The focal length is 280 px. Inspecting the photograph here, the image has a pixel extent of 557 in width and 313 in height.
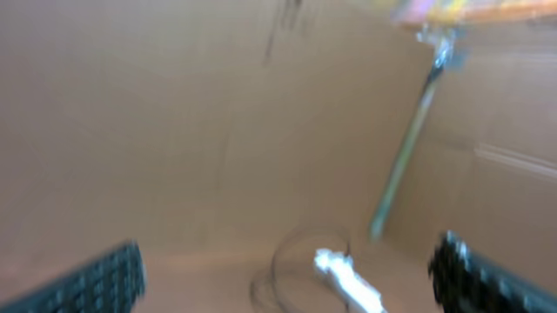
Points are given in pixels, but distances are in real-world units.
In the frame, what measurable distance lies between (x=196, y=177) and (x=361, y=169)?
574 millimetres

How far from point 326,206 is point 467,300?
0.893 meters

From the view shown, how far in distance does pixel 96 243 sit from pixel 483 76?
119.1 cm

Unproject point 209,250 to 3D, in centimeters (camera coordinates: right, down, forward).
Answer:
(-18.3, 24.5, 73.6)

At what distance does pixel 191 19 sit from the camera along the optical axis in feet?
1.873

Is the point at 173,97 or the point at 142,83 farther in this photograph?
the point at 173,97

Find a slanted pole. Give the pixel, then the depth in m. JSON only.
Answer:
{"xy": [405, 165], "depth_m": 1.101}

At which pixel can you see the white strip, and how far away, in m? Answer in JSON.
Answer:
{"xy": [349, 278], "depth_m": 0.731}

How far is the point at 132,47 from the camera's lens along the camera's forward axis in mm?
537

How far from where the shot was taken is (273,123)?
2.454 feet

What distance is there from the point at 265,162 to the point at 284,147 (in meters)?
0.066

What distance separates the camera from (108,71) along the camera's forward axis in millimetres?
531

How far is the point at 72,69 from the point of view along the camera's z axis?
19.88 inches

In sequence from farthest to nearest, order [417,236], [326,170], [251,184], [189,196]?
1. [417,236]
2. [326,170]
3. [251,184]
4. [189,196]

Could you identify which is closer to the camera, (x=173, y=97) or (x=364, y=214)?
(x=173, y=97)

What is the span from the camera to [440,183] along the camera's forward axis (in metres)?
0.984

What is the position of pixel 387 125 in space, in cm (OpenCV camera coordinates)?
(37.7, -10.9, 98.3)

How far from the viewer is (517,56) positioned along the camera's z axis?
0.841 metres

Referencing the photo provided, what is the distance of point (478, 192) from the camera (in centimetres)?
88.9
